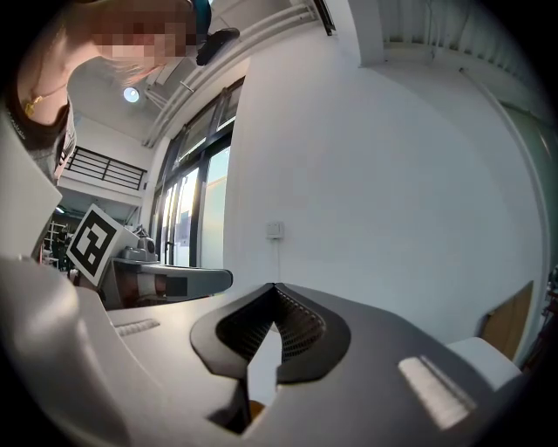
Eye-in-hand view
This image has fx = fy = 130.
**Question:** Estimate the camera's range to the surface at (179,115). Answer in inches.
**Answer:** 97.5in

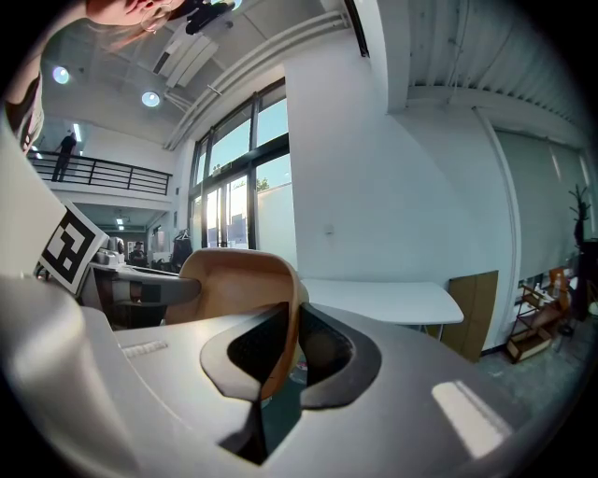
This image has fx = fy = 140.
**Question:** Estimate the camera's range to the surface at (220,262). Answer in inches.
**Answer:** 6.4in

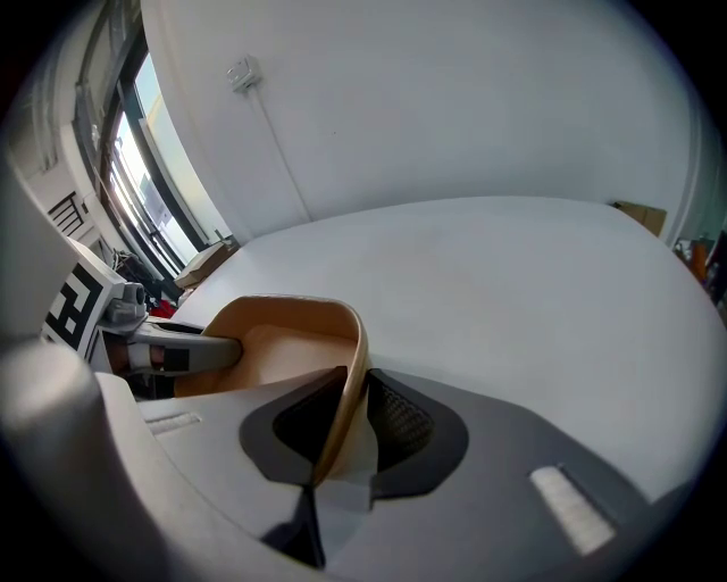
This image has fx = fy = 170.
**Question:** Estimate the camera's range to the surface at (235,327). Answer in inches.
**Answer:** 6.1in

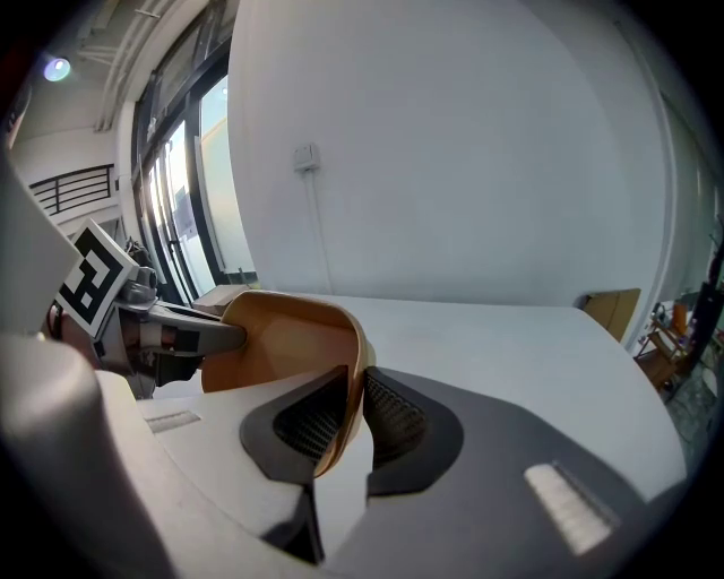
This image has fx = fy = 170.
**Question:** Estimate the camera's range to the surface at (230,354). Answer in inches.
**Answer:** 5.9in

